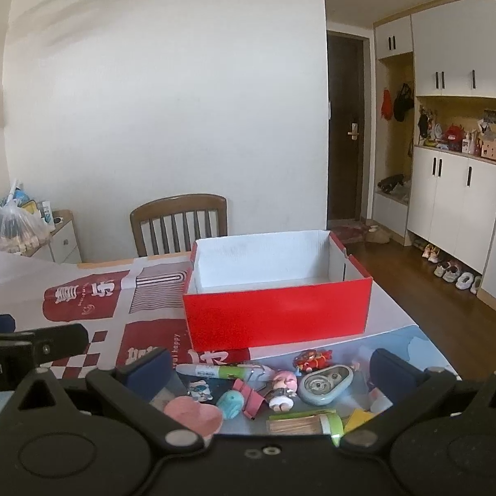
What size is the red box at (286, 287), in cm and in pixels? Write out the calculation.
True size ≈ 27.1 cm
Edge pixels: (183, 297), (372, 279)
Apparent size = √((372 - 183)² + (297 - 279)²) = 190 px
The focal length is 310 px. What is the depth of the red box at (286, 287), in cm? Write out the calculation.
Depth = focal length × true size / apparent size = 310 × 27.1 / 190 = 44.2 cm
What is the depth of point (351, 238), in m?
2.895
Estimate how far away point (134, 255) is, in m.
1.397
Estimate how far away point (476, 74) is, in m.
1.383
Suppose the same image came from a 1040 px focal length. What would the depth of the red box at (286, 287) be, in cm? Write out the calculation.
Depth = focal length × true size / apparent size = 1040 × 27.1 / 190 = 148.3 cm
